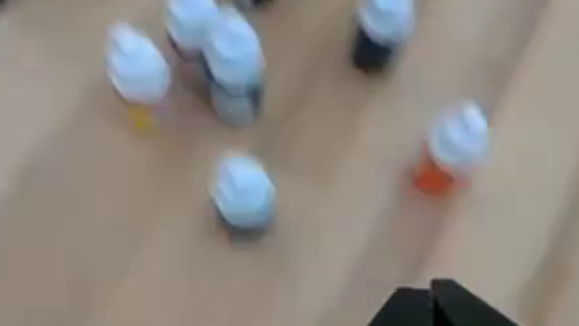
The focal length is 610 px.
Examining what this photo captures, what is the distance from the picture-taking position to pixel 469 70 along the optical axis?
24.1 centimetres

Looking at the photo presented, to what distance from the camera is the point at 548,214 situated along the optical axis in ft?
0.724

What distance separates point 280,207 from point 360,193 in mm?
30

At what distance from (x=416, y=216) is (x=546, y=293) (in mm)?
55

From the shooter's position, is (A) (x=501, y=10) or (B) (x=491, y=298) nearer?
(B) (x=491, y=298)

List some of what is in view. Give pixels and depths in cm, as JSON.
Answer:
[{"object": "loose group", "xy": [244, 195], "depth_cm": 17.6}]

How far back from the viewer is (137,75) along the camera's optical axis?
0.194m

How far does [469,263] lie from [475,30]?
0.322 feet

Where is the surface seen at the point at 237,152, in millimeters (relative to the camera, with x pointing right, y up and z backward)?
(-18, 3, -225)

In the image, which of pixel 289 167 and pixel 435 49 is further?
pixel 435 49

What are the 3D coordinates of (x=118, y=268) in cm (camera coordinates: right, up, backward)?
(-5.6, -3.5, -20.9)

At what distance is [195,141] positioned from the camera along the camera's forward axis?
0.226 meters

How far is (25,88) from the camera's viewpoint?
0.757ft

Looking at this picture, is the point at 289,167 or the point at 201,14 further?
the point at 289,167

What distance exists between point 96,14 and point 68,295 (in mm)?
105

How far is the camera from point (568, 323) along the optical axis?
0.206 m

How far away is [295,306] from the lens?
20.6cm

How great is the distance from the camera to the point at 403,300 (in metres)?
0.094
